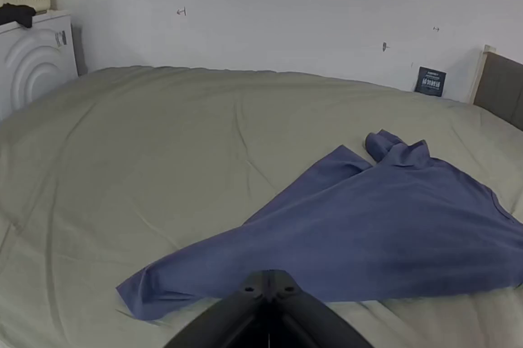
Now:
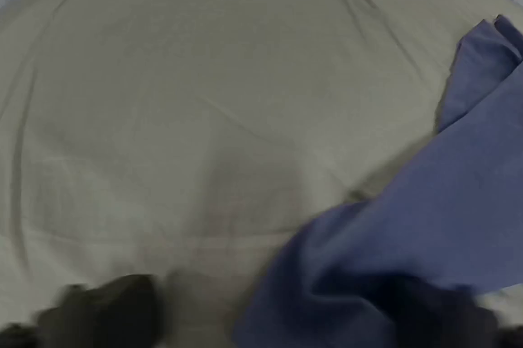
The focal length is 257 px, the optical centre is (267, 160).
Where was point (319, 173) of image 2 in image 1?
[176, 245]
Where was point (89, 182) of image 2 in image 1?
[88, 238]
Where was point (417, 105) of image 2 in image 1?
[242, 217]
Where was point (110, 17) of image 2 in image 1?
[104, 154]
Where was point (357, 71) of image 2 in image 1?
[216, 200]
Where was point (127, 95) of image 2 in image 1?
[109, 205]
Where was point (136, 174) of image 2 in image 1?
[108, 238]
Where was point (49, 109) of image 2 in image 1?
[70, 203]
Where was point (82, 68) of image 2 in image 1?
[88, 185]
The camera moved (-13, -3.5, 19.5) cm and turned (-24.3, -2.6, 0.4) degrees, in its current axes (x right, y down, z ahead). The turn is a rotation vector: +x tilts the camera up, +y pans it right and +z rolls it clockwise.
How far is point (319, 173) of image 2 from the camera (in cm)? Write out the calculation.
Same point in image 1: (176, 245)
Lens distortion: too large to triangulate
Depth by eye ≈ 13.6 cm
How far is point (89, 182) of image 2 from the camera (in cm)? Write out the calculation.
Same point in image 1: (88, 238)
Lens distortion: too large to triangulate
Depth by eye ≈ 12.7 cm
